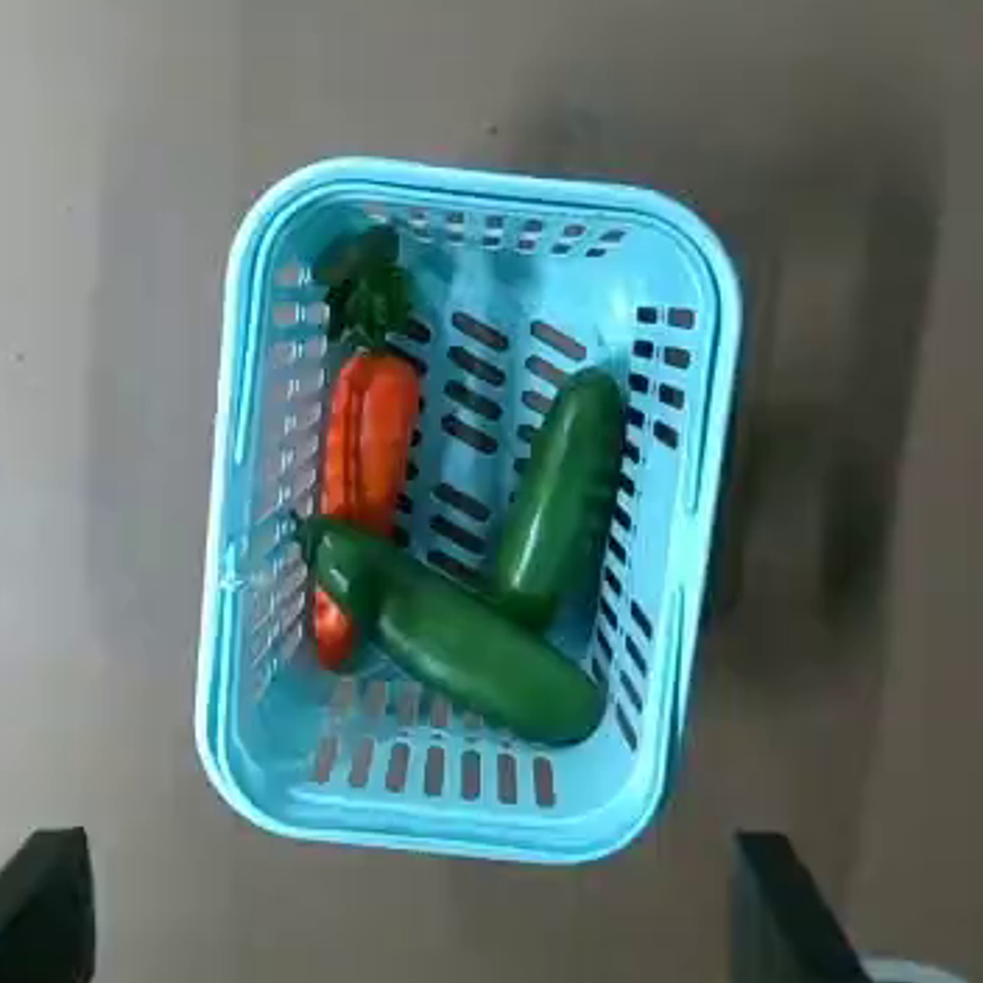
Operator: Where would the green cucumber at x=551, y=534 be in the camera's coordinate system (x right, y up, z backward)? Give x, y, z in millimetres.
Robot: (36, -36, -538)
